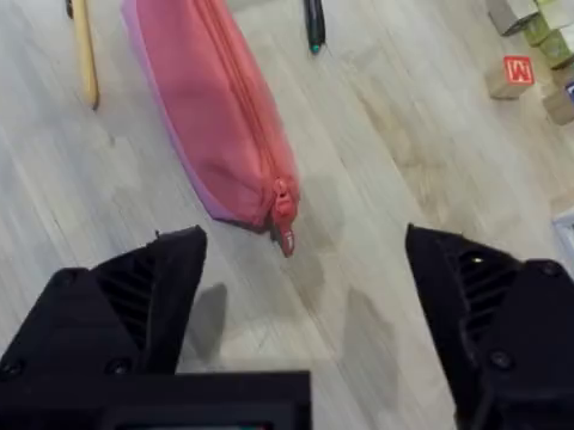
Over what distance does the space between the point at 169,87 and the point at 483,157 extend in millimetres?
293

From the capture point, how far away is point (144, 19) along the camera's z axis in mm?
321

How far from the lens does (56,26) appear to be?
370mm

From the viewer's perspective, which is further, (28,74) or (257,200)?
(28,74)

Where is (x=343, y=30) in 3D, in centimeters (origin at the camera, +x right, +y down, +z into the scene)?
(5.5, -17.8, 41.6)

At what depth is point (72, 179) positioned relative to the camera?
0.348 m

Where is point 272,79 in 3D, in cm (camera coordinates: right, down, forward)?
(-1.3, -12.2, 39.3)

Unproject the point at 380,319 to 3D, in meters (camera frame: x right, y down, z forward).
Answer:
(0.079, 0.088, 0.365)

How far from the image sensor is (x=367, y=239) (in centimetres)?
37.7

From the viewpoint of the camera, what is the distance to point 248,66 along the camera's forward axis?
29.7 centimetres

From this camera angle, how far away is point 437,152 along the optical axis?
40.6 centimetres

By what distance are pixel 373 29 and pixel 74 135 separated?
0.946 ft

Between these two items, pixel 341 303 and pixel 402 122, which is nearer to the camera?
pixel 341 303

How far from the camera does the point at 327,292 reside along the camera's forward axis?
36.3cm

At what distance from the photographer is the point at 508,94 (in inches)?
16.61

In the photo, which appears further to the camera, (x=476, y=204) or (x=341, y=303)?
(x=476, y=204)

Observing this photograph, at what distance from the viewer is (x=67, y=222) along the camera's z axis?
34.1 centimetres

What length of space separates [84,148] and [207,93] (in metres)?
0.126

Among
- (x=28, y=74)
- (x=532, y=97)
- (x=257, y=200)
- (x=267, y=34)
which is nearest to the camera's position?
(x=257, y=200)

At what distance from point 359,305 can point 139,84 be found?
262 mm

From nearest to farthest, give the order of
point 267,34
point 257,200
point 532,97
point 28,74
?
point 257,200, point 28,74, point 267,34, point 532,97

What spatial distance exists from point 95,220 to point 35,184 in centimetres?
5.2

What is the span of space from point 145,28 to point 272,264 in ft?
0.666
